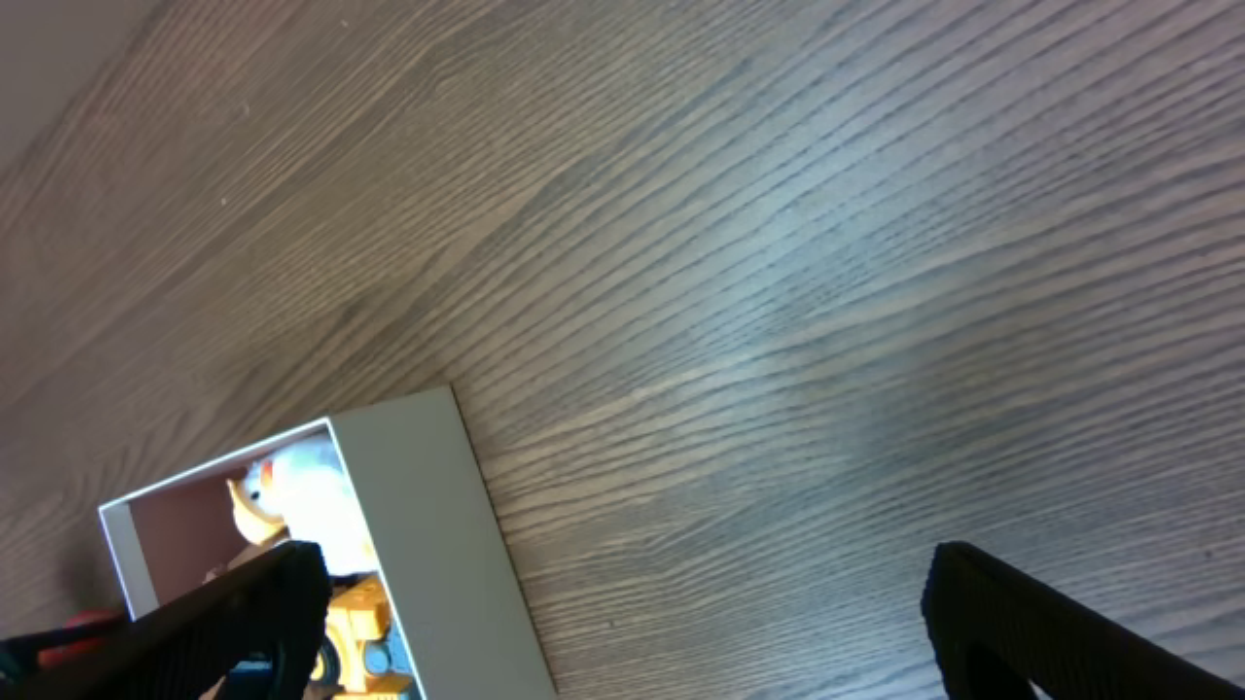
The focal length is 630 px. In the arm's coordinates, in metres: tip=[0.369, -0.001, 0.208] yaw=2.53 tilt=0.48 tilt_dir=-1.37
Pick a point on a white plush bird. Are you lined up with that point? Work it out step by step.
White plush bird: at (292, 494)
Going straight down, the gripper lands at: (781, 377)
Gap right in the image ≈ -0.244 m
Gap up in the image ≈ -0.070 m
Image right, in the arm's axes = (cos(yaw), sin(yaw)) = (cos(2.53), sin(2.53)) = (-0.819, 0.574)
Image up, in the arm's axes = (-sin(yaw), cos(yaw)) = (-0.574, -0.819)
Move = gap right · image right + gap up · image up = -0.244 · (-0.819, 0.574) + (-0.070) · (-0.574, -0.819) = (0.240, -0.083) m
Target = tip + move = (0.369, -0.001) + (0.240, -0.083) = (0.609, -0.084) m
Distance to move = √(0.240² + (-0.083)²) = 0.254 m
Lined up (within 0.02 m)? 0.254 ≥ 0.02, so no
